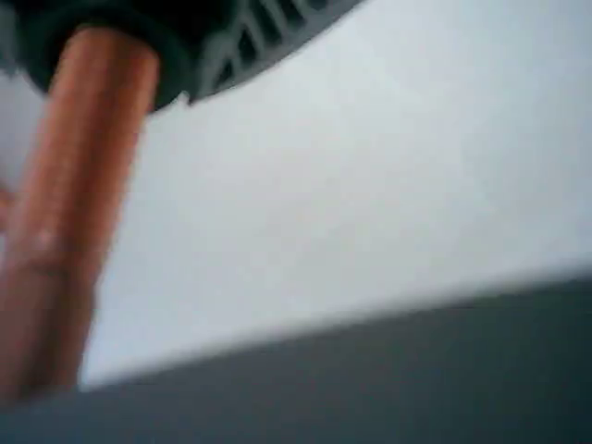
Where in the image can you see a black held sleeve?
(36, 45)

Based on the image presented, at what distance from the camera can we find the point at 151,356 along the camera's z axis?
0.779 ft

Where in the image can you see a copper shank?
[74, 213]
